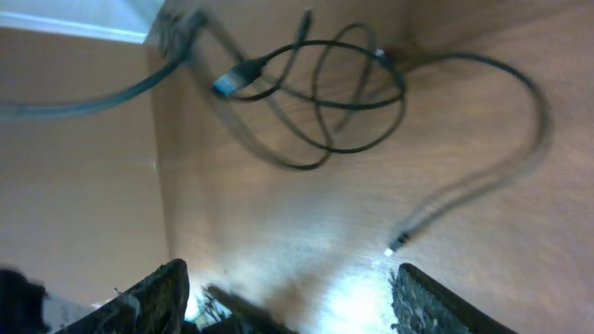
Estimate the real-world distance between pixel (203,95) and pixel (490,35). [centimeters] Answer in a sentence.
The distance separating pixel (203,95) and pixel (490,35) is roughly 55.2 centimetres.

Pixel (203,95) and pixel (395,238): which of them is farther from the lens? Answer in a sentence.
Of pixel (203,95) and pixel (395,238), the more distant from the viewpoint is pixel (203,95).

Judging by depth only, is pixel (270,220) nearer to the viewer than pixel (427,105)?
No.

Compare the depth of pixel (187,125) and pixel (490,35). Which is farther? Answer in a sentence.
Ranking pixel (187,125) and pixel (490,35) by depth, the farther comes out as pixel (187,125).

Estimate how far from the lens pixel (217,175) is. [centimeters] Answer in a sentence.
The z-distance from the camera to pixel (217,175) is 62.6 centimetres.

Can you measure pixel (187,125) to pixel (395,238) in centimeters? Answer in a sentence.
The estimated distance from pixel (395,238) to pixel (187,125) is 60.3 centimetres.

